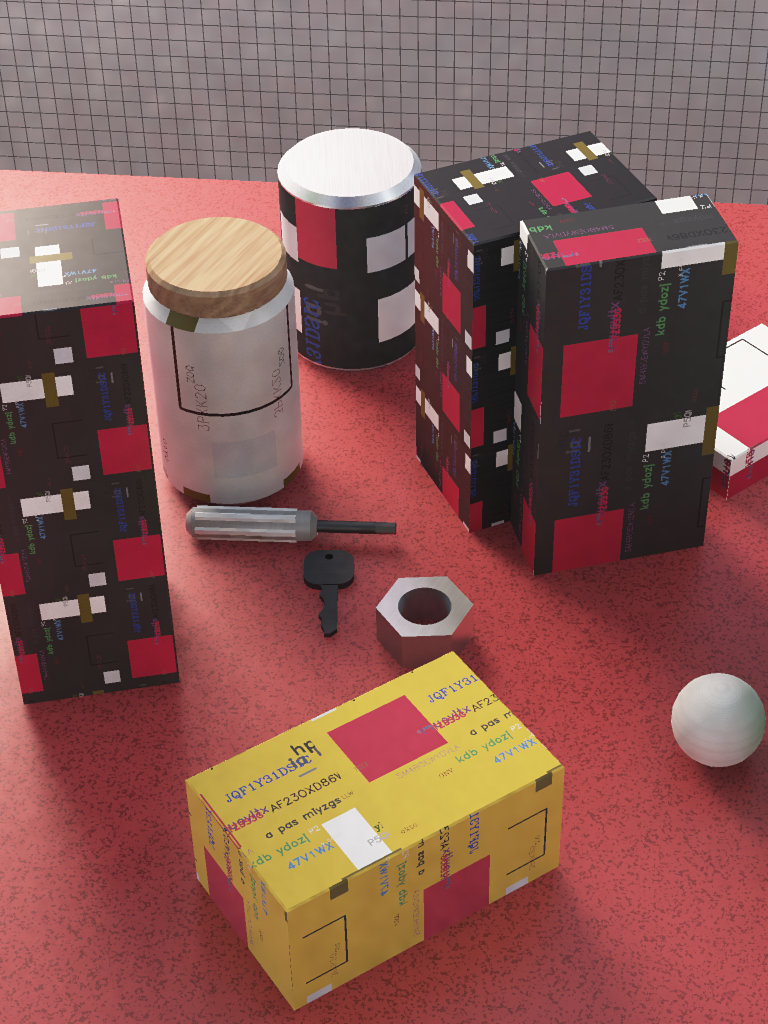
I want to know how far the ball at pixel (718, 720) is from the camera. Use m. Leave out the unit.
0.844
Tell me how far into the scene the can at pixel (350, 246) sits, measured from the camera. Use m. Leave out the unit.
1.027
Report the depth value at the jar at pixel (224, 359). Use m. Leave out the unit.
0.938
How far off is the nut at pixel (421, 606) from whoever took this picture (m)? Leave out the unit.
0.935
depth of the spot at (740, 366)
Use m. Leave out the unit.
1.039
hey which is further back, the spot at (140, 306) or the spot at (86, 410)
spot at (140, 306)
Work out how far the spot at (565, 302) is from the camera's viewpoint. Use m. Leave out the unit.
0.859
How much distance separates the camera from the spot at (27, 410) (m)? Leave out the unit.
0.798
